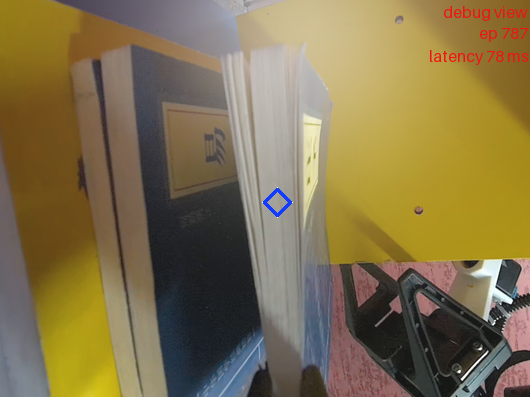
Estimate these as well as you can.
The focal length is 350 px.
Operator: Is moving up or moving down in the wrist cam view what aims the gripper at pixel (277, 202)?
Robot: Up.
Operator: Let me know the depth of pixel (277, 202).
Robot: 0.083 metres.
